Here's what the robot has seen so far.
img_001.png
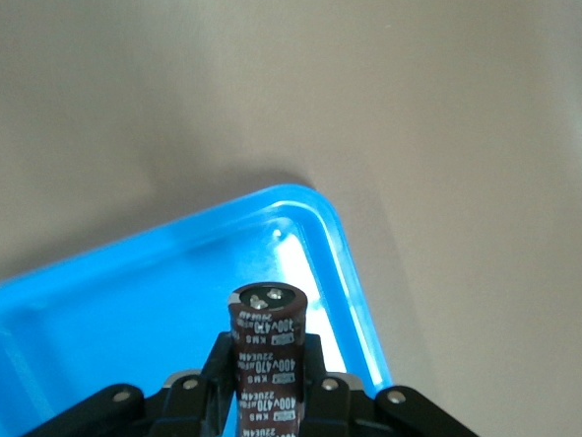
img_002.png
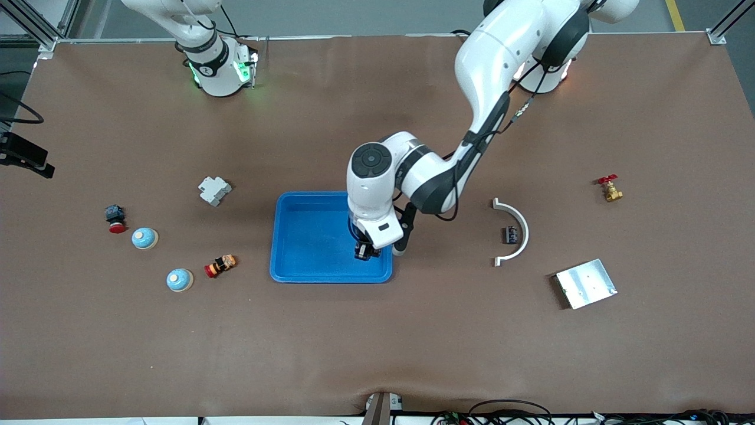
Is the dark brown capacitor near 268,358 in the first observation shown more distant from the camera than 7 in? No
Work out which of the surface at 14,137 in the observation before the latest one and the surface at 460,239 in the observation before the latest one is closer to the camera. surface at 14,137 in the observation before the latest one
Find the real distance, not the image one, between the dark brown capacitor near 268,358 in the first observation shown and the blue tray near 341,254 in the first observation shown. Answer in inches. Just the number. 5.0
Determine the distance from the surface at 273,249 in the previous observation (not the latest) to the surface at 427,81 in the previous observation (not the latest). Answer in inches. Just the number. 6.5
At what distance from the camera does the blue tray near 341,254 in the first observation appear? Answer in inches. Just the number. 9.9
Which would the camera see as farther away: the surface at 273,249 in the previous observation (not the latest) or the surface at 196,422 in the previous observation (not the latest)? surface at 273,249 in the previous observation (not the latest)
